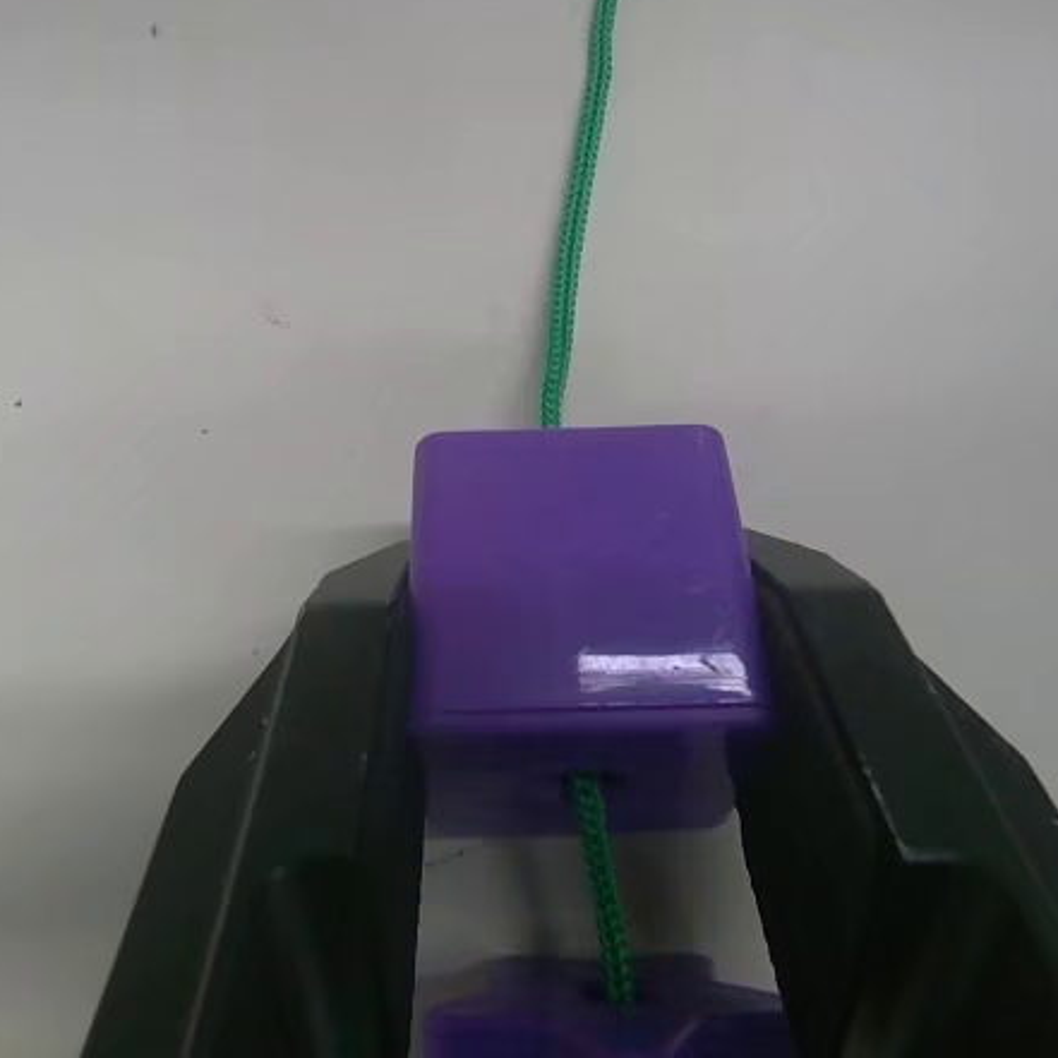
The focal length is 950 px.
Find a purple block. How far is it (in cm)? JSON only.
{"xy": [586, 620], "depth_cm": 7.6}
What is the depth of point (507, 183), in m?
0.124
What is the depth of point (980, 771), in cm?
6.2
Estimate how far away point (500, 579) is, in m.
0.079
